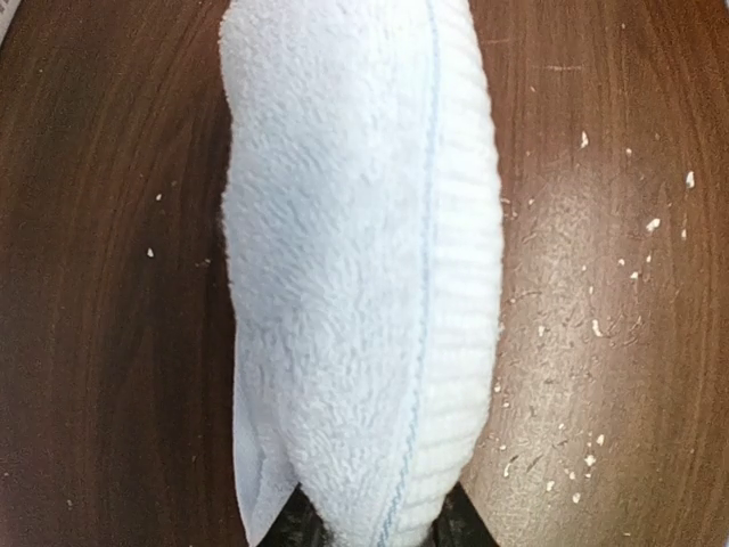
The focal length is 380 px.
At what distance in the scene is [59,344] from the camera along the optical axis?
0.417 feet

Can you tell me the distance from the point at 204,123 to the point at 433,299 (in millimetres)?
119

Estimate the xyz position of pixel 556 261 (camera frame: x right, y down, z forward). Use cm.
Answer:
(6.1, -0.8, 11.8)

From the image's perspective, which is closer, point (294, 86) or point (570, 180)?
point (294, 86)

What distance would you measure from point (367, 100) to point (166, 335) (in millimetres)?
109

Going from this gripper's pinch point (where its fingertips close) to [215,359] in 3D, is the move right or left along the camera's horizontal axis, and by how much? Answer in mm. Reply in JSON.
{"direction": "left", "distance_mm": 55}

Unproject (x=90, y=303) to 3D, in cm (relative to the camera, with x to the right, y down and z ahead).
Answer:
(-11.6, 0.8, 12.7)

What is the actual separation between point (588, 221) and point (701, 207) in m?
0.06

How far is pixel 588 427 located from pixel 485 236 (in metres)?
0.09

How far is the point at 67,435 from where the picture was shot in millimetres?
124

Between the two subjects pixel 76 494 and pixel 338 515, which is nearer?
pixel 338 515

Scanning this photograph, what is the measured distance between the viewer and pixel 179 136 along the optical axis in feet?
0.43

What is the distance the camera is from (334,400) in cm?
6.2

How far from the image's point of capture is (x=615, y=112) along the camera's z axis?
120 mm

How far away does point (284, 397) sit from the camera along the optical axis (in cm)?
6.4

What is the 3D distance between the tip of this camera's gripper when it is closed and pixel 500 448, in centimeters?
4.6

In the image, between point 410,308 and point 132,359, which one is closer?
point 410,308

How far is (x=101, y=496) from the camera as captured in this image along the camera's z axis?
0.12 metres

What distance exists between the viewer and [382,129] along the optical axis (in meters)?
0.06

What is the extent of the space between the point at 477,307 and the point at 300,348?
34 millimetres

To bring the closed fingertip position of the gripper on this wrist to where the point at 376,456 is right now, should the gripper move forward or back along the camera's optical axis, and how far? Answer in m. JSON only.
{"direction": "back", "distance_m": 0.032}

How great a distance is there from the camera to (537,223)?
0.12 metres

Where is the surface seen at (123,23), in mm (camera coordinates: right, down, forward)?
(-132, -138, 139)

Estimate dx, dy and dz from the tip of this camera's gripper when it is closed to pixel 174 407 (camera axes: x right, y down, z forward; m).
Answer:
(-0.073, -0.009, 0.029)

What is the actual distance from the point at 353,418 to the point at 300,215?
36 mm
